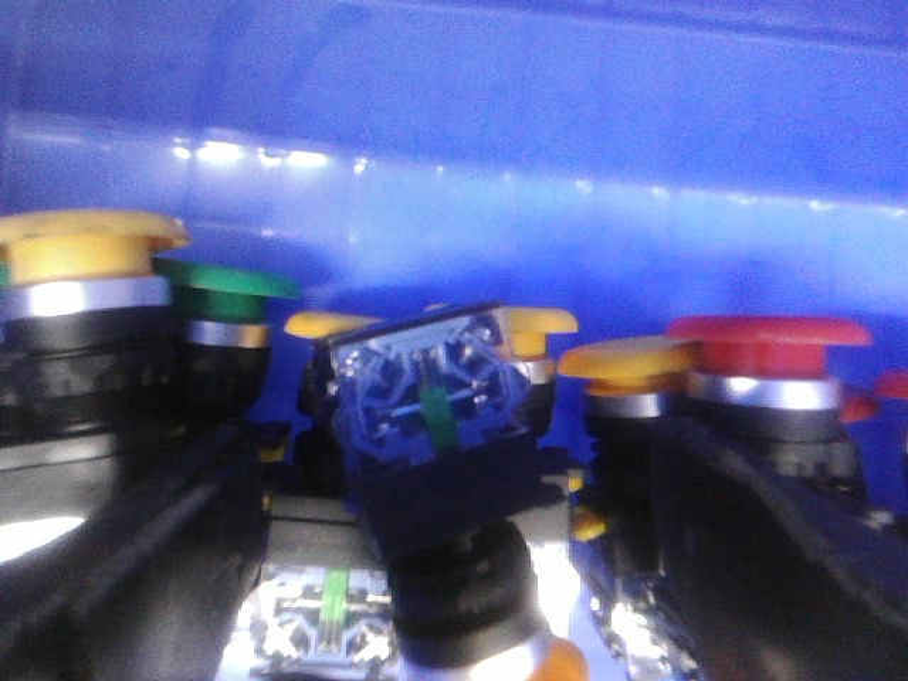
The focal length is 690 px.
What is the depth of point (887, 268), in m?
0.196
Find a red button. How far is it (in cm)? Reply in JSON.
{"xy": [742, 346], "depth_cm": 13.6}
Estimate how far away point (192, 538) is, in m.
0.085
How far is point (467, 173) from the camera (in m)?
0.189
